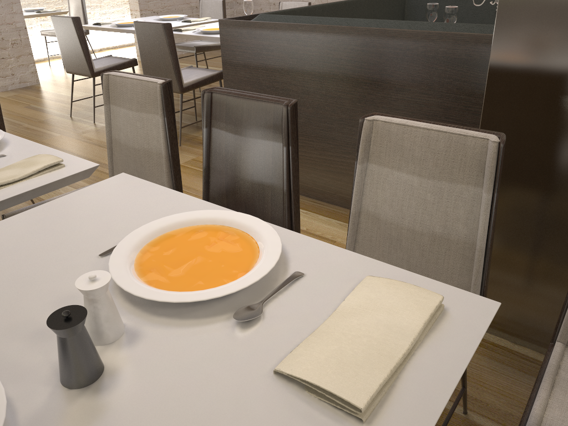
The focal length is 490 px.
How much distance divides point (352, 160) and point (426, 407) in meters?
2.07

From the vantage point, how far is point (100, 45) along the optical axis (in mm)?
8156

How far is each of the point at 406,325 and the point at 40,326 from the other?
1.90ft

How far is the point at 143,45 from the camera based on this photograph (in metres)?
3.67

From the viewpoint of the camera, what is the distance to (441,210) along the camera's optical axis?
48.3 inches

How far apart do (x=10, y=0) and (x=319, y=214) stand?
4.87m

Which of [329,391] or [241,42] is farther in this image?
[241,42]

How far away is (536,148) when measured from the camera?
1498 mm

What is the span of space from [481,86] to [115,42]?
7.58 m

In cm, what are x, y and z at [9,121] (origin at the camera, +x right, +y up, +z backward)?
(-254, 65, -455)

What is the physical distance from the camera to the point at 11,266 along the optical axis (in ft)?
3.13

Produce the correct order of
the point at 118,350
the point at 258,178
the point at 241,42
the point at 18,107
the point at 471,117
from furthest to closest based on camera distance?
the point at 18,107 > the point at 241,42 > the point at 471,117 > the point at 258,178 > the point at 118,350

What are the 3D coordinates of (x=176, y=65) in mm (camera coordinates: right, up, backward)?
(-788, 925, -3591)

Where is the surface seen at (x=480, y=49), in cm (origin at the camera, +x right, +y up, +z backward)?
(82, 60, -205)

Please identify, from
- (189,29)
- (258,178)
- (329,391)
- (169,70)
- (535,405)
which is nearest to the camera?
(329,391)

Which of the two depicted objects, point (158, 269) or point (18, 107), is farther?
point (18, 107)

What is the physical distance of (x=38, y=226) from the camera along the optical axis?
43.3 inches

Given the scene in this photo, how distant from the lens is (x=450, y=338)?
740 mm

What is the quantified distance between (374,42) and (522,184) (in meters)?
1.07

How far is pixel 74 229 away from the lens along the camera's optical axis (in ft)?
3.55

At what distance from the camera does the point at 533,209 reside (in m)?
1.57

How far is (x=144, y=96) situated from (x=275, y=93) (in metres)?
1.10

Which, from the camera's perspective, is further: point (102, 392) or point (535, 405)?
point (535, 405)
